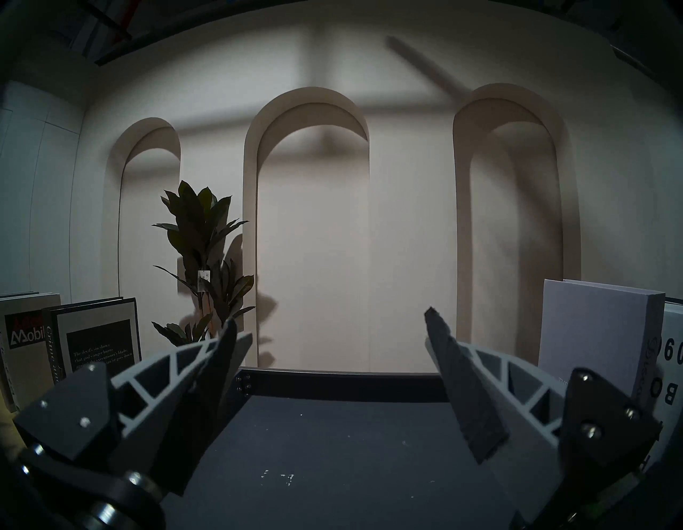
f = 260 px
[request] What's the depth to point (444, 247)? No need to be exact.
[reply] Looks like 1.5 m.
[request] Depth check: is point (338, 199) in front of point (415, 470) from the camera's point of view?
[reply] no
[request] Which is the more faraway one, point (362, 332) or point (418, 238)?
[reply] Point (362, 332), by depth.
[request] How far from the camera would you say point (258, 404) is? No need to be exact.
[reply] It's 0.5 m away.
